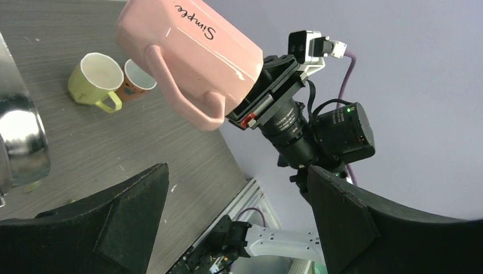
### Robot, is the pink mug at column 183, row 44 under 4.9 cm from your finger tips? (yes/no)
No.

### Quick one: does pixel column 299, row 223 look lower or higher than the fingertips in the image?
Lower.

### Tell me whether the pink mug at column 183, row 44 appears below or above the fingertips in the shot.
Above.

